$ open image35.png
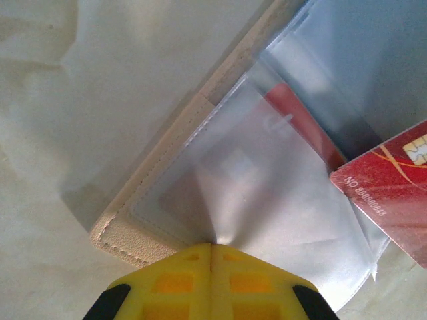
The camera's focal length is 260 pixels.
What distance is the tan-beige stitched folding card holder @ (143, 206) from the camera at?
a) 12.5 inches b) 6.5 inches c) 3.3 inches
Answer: c
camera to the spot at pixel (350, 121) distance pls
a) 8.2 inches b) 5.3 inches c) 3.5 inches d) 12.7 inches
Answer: c
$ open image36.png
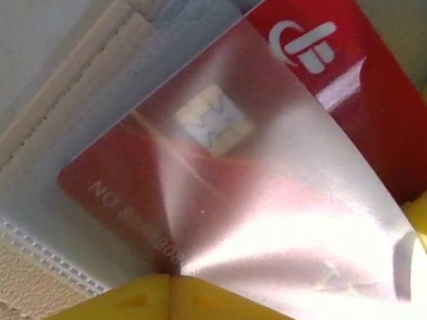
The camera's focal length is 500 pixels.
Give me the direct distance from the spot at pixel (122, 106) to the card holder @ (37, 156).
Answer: 0.7 inches
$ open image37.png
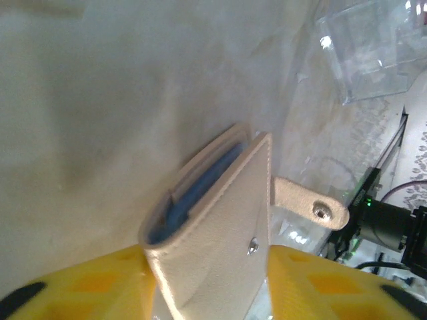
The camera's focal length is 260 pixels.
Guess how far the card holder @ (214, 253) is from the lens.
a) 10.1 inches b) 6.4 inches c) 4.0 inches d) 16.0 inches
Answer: c
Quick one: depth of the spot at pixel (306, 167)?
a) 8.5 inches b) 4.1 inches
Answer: a
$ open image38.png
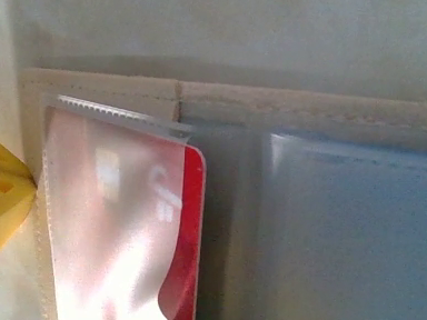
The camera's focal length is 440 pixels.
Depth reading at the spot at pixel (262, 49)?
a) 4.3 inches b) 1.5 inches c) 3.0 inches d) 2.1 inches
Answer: c
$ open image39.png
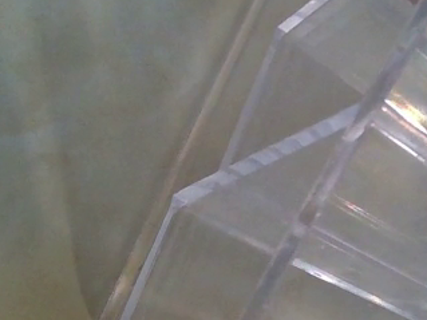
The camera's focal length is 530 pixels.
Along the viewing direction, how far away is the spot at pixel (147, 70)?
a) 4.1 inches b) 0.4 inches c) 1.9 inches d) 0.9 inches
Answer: a
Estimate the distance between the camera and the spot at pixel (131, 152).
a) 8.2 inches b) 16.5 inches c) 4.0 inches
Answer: c
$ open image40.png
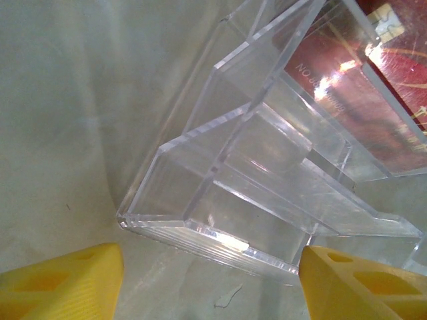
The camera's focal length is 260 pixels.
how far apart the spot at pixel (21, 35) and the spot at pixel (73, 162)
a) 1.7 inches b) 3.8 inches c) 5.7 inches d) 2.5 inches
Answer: a
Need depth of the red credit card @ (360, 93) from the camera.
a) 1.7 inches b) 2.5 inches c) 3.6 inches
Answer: c
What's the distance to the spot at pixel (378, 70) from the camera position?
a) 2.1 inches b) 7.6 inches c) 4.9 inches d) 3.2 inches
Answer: d
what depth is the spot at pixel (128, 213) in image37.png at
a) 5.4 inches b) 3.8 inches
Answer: b
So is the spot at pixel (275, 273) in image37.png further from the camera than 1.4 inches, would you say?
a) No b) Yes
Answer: b
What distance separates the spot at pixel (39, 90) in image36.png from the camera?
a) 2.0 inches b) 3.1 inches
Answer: b
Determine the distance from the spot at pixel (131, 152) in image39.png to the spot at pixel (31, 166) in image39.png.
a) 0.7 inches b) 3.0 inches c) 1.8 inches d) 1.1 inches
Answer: a
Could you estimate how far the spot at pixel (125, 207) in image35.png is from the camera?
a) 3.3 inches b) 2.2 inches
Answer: a
